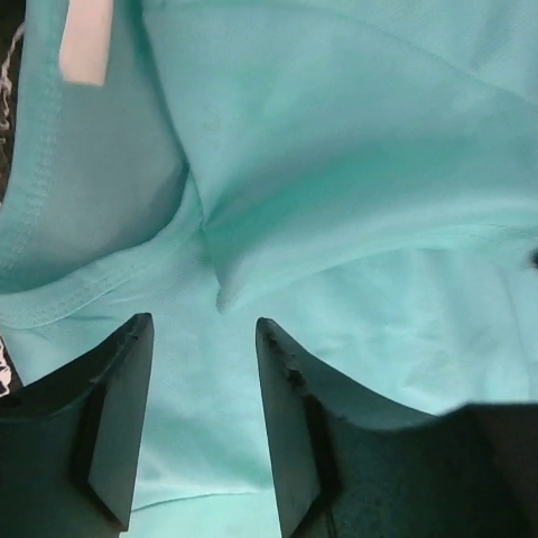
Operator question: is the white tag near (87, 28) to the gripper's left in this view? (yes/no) yes
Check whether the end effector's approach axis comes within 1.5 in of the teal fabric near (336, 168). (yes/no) no
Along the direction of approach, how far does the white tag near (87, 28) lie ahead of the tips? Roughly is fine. approx. 2 in
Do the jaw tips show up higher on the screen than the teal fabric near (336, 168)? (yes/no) no
